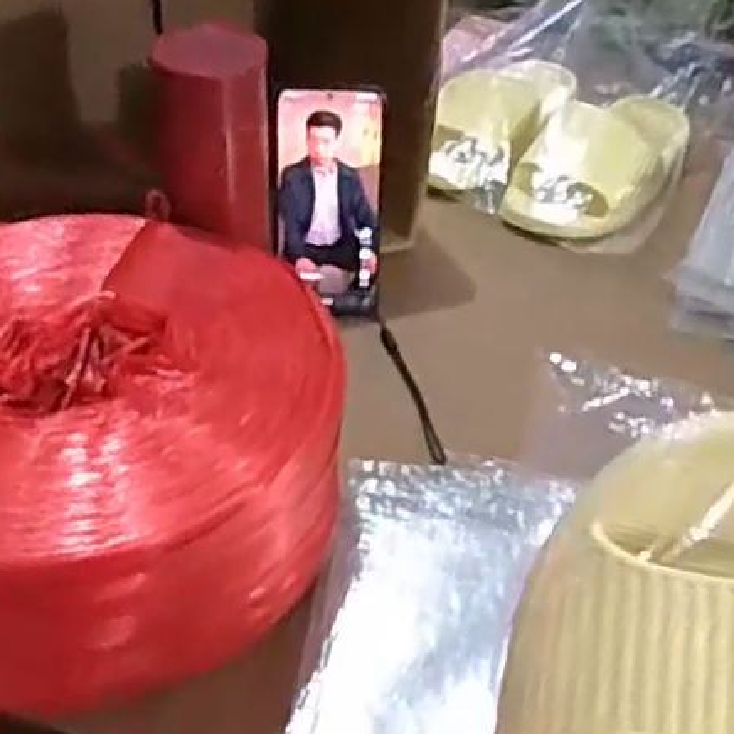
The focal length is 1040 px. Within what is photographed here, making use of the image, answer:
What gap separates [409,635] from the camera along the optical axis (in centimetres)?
54.7

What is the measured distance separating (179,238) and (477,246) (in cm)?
33.0

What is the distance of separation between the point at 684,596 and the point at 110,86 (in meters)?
0.81

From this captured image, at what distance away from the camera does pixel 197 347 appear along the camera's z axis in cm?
56.6

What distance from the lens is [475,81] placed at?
97.1cm

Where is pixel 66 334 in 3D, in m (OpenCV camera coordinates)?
(-0.167, -0.017, 0.584)

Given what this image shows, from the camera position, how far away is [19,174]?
94.3cm

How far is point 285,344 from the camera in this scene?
564mm

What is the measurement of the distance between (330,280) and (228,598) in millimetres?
292

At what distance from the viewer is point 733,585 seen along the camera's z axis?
0.28 meters

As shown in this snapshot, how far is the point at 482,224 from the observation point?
900 millimetres

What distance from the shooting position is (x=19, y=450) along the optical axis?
0.51 metres

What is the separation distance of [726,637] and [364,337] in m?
0.51

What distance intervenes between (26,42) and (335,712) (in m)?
0.64

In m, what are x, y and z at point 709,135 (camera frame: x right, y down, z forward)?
(0.333, -0.222, 1.019)

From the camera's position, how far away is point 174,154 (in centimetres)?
65.6

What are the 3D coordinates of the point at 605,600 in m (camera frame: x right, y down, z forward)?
(0.067, 0.066, 0.287)
